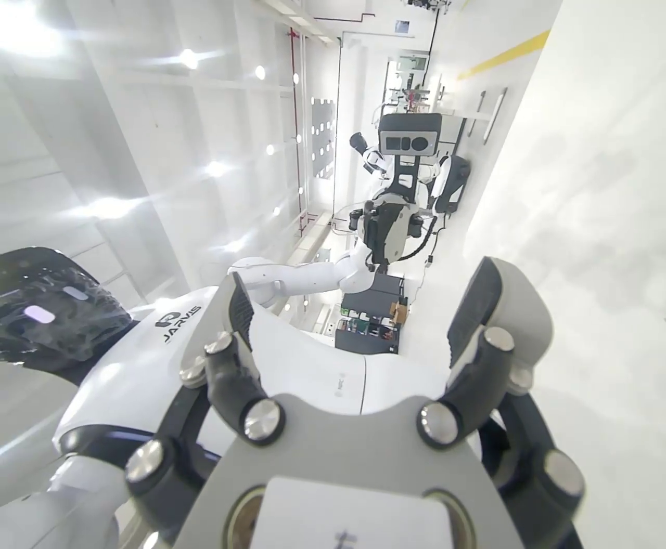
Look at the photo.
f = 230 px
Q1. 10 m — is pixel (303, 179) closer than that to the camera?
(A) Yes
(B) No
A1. A

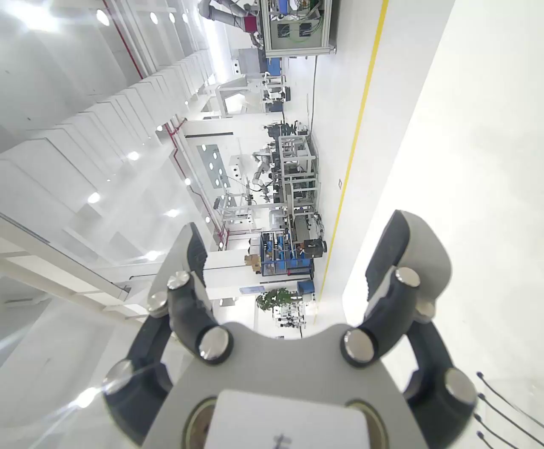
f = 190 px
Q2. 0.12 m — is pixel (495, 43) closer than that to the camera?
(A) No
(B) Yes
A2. A

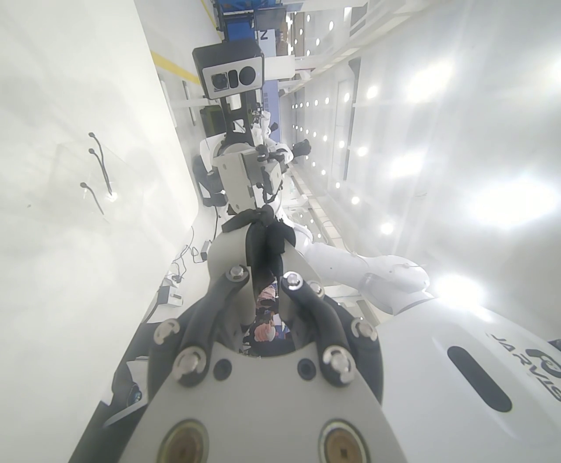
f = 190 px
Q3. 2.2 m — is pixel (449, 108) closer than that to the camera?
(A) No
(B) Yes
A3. A

